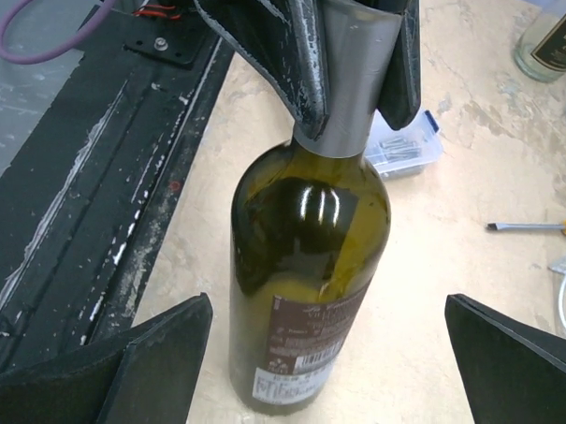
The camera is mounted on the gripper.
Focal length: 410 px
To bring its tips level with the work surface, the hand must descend 20.4cm.
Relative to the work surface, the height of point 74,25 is 0.0cm.
